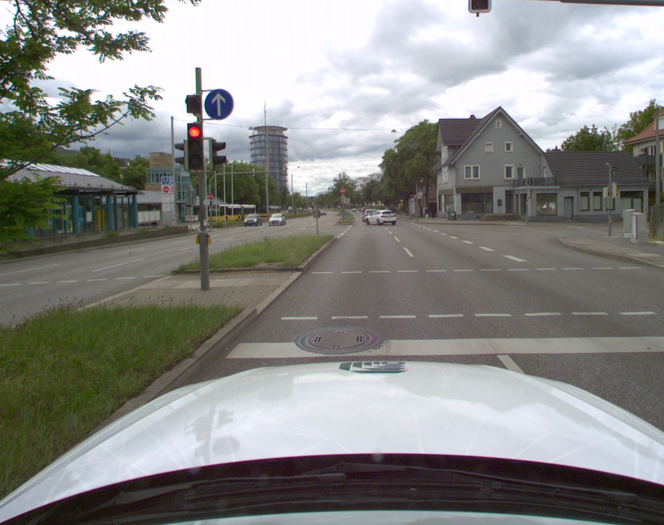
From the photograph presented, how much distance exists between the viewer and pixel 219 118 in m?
7.69

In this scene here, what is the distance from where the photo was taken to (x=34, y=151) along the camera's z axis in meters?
3.51

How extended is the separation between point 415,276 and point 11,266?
1537 cm

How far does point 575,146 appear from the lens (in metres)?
47.0

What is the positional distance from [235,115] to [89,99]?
4.31 m

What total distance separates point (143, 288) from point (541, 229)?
28.5 metres

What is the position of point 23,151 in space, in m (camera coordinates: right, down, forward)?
(-2.69, -0.98, 3.70)

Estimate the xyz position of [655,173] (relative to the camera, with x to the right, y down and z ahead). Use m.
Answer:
(36.85, -9.81, 41.94)

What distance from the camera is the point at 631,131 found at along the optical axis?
1927 inches

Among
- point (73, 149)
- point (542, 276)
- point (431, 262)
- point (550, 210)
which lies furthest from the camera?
point (550, 210)

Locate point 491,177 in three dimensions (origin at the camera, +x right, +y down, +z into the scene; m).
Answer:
(17.35, -9.05, 41.42)

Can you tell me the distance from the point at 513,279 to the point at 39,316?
26.6 ft

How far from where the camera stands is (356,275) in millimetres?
9551

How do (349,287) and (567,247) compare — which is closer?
(349,287)

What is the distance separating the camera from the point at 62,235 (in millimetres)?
22384

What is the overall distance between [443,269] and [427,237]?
11.4 metres

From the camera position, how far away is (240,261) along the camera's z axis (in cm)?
1058

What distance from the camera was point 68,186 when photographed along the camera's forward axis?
3.83m

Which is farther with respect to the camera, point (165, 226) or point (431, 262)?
point (165, 226)

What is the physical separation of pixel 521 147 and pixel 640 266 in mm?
35546

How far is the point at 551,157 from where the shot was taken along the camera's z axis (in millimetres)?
39352

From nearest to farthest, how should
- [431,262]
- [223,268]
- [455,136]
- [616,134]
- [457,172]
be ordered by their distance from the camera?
[223,268] → [431,262] → [457,172] → [455,136] → [616,134]
